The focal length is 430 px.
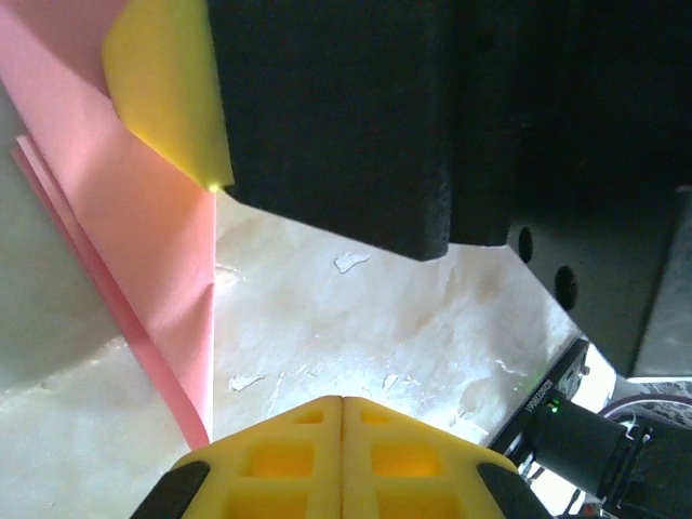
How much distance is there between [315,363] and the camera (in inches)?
6.07

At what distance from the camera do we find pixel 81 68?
81 mm

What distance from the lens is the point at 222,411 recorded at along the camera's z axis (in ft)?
0.428

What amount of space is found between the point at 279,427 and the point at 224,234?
0.057 metres

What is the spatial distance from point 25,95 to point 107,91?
0.014 metres

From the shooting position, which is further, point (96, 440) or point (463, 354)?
point (463, 354)

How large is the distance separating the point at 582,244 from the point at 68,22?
0.095 m

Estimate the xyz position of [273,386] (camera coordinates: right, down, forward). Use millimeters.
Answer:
(-22, 41, 143)

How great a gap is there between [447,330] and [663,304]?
17.7 cm

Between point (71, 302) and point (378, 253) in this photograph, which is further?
point (378, 253)

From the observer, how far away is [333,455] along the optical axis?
0.218 ft

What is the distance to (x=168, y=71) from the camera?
62mm

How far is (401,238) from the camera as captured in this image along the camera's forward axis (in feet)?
0.219

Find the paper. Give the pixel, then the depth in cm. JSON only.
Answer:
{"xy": [151, 238], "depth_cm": 10.0}

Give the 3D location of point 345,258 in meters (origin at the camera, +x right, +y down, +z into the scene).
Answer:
(0.002, -0.001, 0.150)

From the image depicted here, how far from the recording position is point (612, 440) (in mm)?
326

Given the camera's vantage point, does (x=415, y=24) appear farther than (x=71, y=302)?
No

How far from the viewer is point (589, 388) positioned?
517 millimetres
